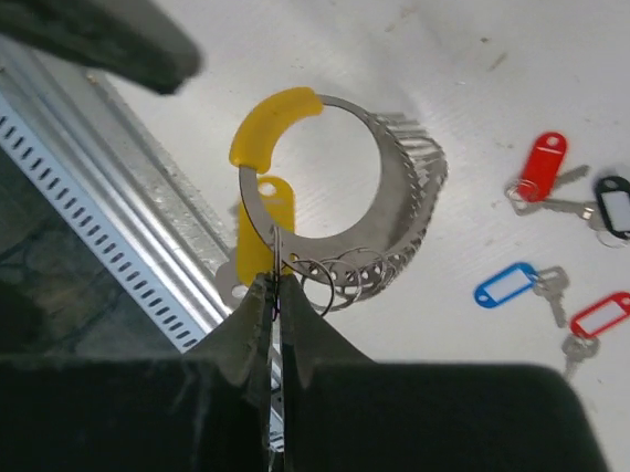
**Question:** If the yellow segment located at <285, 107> is towed to the right on screen, is it being pulled toward the red-tagged key located at <546, 159>?
**Answer:** yes

**Question:** If the arm adds an item to the right end of the row formed by the red-tagged key located at <546, 159> and the yellow segment, which one does it go next to, the yellow segment or the red-tagged key located at <546, 159>?
**Answer:** the red-tagged key

**Question:** Were the two exactly the same model, which would appear tinier in this gripper's view, the yellow segment or the red-tagged key located at <546, 159>?
**Answer:** the red-tagged key

